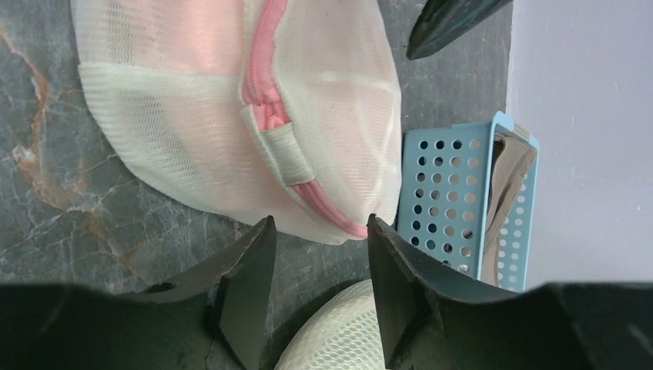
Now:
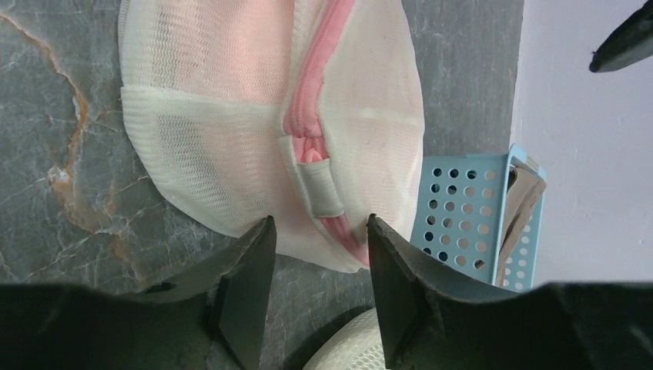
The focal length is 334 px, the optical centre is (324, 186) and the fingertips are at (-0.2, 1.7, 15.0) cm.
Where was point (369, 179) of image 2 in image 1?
[338, 143]
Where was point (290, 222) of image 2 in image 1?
[264, 193]
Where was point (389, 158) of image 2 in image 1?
[358, 122]
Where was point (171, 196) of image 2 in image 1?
[141, 173]
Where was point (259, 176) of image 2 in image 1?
[225, 149]
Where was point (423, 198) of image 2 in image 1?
[410, 171]
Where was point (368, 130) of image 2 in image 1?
[331, 94]
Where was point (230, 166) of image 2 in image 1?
[196, 140]
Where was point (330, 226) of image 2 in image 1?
[304, 194]
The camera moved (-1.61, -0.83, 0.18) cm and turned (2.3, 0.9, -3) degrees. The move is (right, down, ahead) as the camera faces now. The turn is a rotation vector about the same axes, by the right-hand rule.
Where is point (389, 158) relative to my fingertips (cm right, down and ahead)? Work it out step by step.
In image 1: (358, 122)
Lens distortion: small
With the camera's turn undone = (358, 122) rotated by (-2.3, -0.9, 3) degrees = (355, 138)
Shift in x = 355 - 389 = -34 px
Pixels from centre = 355 - 324 = 31 px
Depth = (focal length * move right - pixels from centre * move ahead) / shift = (334 * (-1.61) - 31 * 0.18) / (-34) = (-537.74 - 5.58) / (-34) = -543.32 / (-34) = 16.0 cm
Right of the camera = (x - centre x) * depth / focal length = (389 - 324) * 16.0 / 334 = 3.1 cm
Down from the camera = (y - centre y) * depth / focal length = (158 - 186) * 16.0 / 334 = -1.3 cm
Offset = (right, down, depth) - fingertips = (3.1, -1.3, 16.0) - (-0.2, 1.7, 15.0) = (3.3, -3.0, 1.0) cm
Would the fingertips close on that exact spot? no
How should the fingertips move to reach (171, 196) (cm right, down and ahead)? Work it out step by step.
In image 1: (141, 173)
Lens distortion: small
With the camera's turn undone = (141, 173) rotated by (-2.3, -0.9, 3) degrees = (135, 177)
Shift in x = 135 - 171 = -36 px
Pixels from centre = 135 - 324 = -189 px
Depth = (focal length * move right - pixels from centre * move ahead) / shift = (334 * (-1.61) - (-189) * 0.18) / (-36) = (-537.74 - (-34.02)) / (-36) = -503.72 / (-36) = 14.0 cm
Right of the camera = (x - centre x) * depth / focal length = (171 - 324) * 14.0 / 334 = -6.4 cm
Down from the camera = (y - centre y) * depth / focal length = (196 - 186) * 14.0 / 334 = 0.4 cm
Offset = (right, down, depth) - fingertips = (-6.4, 0.4, 14.0) - (-0.2, 1.7, 15.0) = (-6.2, -1.3, -1.0) cm
Would the fingertips close on that exact spot? no
